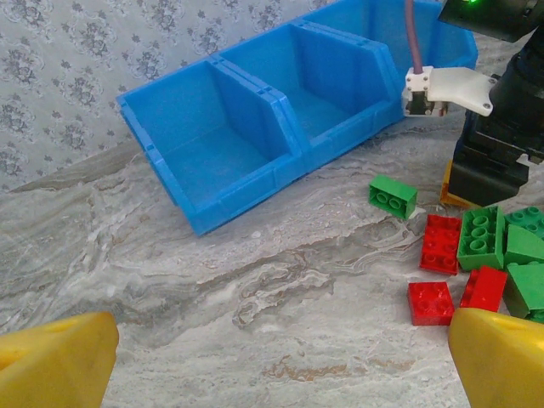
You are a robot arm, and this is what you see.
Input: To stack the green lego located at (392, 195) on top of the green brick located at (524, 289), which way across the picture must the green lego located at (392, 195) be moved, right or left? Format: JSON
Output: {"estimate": "right"}
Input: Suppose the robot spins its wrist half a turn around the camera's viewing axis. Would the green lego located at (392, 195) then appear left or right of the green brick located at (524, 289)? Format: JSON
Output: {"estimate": "right"}
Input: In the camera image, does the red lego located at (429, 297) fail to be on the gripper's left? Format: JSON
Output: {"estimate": "yes"}
